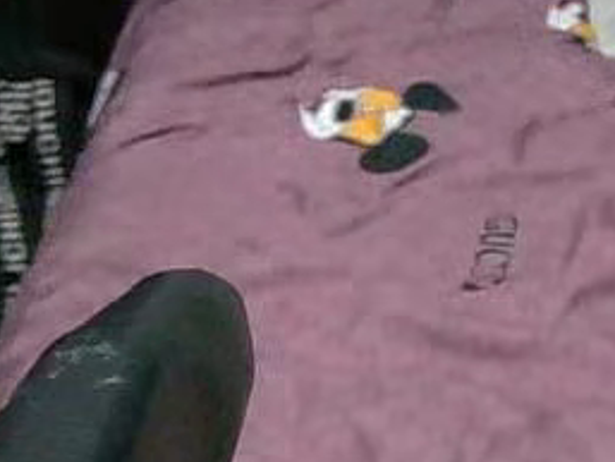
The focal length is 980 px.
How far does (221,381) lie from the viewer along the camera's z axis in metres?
0.10

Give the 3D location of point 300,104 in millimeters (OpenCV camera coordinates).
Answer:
(-4, -105, 822)

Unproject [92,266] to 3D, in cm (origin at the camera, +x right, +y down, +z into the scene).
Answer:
(-13.1, 2.3, 63.0)

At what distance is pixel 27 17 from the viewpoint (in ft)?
3.72

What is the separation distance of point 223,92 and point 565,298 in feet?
1.27

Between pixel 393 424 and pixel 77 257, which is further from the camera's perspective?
pixel 77 257

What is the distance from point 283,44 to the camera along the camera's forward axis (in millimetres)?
916

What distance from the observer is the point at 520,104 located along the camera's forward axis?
811 mm

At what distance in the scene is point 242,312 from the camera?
0.357 ft

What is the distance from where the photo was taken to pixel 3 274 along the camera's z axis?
3.730ft

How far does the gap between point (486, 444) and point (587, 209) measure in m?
0.26

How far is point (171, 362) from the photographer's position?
0.08 m

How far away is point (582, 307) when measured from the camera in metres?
0.56

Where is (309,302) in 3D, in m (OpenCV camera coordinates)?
(0.002, 0.042, 0.574)

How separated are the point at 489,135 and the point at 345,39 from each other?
0.723 feet

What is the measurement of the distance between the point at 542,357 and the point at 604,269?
10.2cm

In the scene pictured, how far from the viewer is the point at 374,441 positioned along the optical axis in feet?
1.54

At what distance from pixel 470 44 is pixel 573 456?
1.896 feet

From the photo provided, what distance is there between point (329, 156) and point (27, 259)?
51.7 cm
